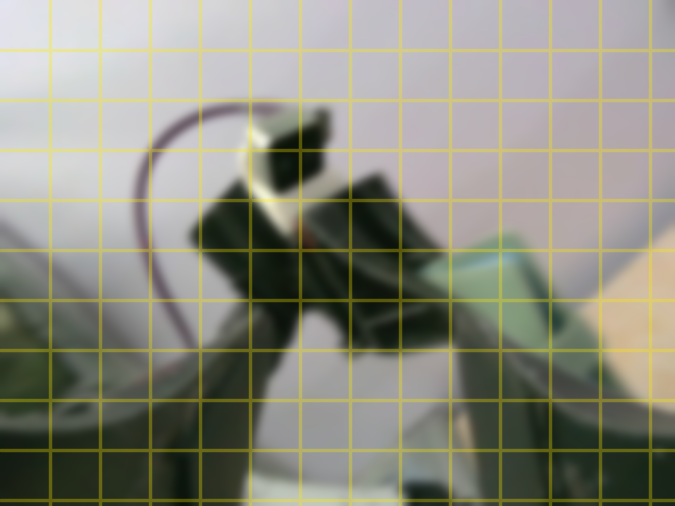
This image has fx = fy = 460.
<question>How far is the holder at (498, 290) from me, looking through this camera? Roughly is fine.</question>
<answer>Approximately 201 mm.</answer>
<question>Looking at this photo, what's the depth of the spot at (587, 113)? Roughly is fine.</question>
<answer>Approximately 689 mm.</answer>
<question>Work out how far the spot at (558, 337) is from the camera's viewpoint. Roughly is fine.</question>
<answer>Approximately 189 mm.</answer>
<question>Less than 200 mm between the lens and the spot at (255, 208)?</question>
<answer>Nope.</answer>
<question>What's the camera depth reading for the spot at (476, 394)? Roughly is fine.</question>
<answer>Approximately 118 mm.</answer>
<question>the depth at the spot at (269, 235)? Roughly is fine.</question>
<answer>Approximately 343 mm.</answer>
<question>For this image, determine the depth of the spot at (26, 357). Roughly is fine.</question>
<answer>Approximately 625 mm.</answer>
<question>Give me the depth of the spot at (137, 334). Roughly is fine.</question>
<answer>Approximately 754 mm.</answer>
